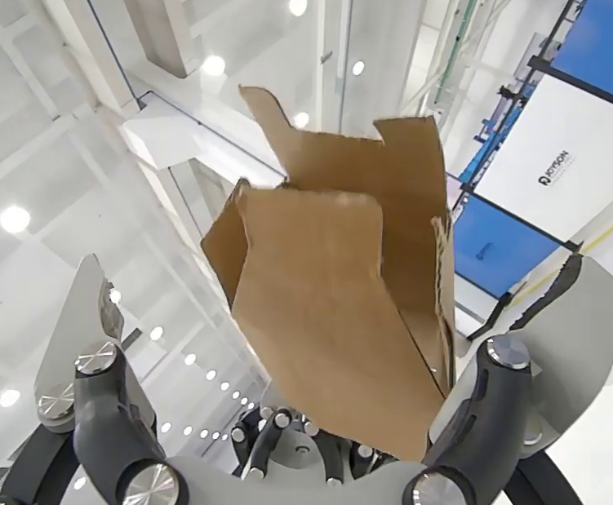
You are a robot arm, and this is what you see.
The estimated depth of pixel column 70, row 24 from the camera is 2.59 meters.
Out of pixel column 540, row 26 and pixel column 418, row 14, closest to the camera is pixel column 540, row 26.
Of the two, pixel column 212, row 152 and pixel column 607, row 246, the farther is pixel column 212, row 152.
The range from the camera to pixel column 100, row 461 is 0.07 meters.
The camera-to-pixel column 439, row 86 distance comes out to 5.35 meters.
